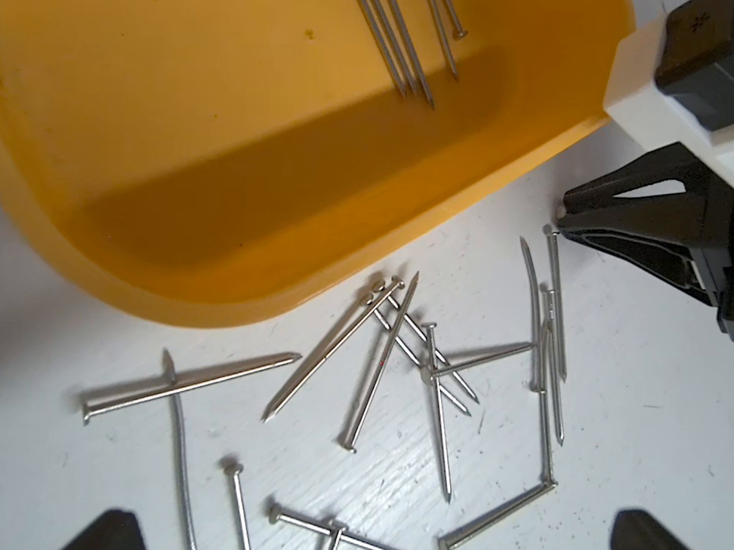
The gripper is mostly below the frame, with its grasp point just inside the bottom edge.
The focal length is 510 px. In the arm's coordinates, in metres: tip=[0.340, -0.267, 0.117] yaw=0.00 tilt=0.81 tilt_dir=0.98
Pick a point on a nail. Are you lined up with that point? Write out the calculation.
Nail: at (231, 469)
Spot straight below the gripper: (237, 442)
Offset right in the picture ≈ -0.002 m
Offset up in the picture ≈ -0.008 m
Picture right, in the arm's axes = (cos(yaw), sin(yaw)) = (cos(0.00), sin(0.00)) = (1.000, 0.000)
Picture up, in the arm's axes = (-sin(yaw), cos(yaw)) = (0.000, 1.000)
Move = offset right × picture right + offset up × picture up = -0.002 × (1.000, 0.000) + (-0.008) × (0.000, 1.000) = (-0.002, -0.008) m
Target = tip + move = (0.340, -0.267) + (-0.002, -0.008) = (0.338, -0.275) m
Length of the move = √((-0.002)² + (-0.008)²) = 0.008 m
Lined up (within 0.02 m)? 0.008 < 0.02, so yes
